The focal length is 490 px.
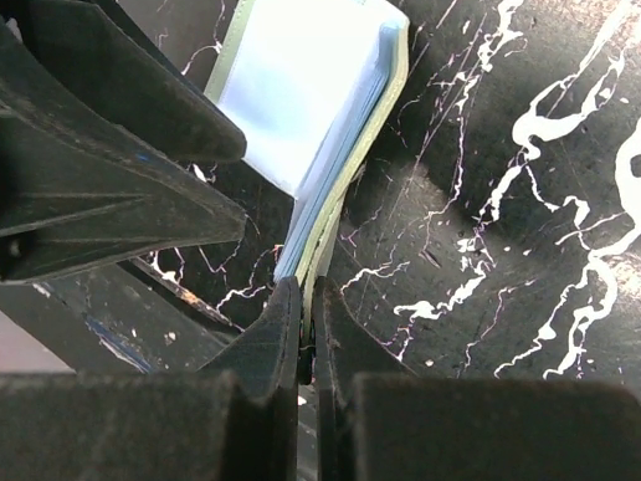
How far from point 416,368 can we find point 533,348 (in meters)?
0.060

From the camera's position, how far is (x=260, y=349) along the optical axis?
0.296ft

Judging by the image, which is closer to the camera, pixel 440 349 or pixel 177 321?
pixel 440 349

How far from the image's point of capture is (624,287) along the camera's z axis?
20.5cm

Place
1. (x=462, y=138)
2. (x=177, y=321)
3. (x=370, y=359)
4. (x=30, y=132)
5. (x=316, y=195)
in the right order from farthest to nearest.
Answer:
(x=177, y=321) → (x=462, y=138) → (x=316, y=195) → (x=30, y=132) → (x=370, y=359)

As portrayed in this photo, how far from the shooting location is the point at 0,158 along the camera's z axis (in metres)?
0.130

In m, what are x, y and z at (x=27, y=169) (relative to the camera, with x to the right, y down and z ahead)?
(-0.083, -0.020, 0.136)

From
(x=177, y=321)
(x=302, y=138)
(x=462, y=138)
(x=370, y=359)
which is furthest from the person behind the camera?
(x=177, y=321)

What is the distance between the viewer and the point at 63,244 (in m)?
0.158

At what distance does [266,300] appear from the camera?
0.941 ft

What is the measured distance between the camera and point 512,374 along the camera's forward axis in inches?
9.35

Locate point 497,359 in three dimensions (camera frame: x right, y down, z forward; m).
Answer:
(0.086, 0.058, 0.239)

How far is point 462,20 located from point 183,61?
0.481 ft

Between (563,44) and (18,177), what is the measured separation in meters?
0.196

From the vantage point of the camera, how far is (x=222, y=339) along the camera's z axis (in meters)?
0.316

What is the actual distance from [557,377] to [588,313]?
0.037 metres

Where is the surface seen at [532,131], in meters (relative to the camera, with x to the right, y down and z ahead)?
(0.088, -0.045, 0.200)

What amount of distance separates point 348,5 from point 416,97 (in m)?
0.051

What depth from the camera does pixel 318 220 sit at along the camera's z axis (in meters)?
0.157

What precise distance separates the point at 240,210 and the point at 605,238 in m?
0.150

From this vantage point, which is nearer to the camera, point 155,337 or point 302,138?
point 302,138

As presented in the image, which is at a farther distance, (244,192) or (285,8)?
(244,192)

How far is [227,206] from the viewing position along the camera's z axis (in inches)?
6.48
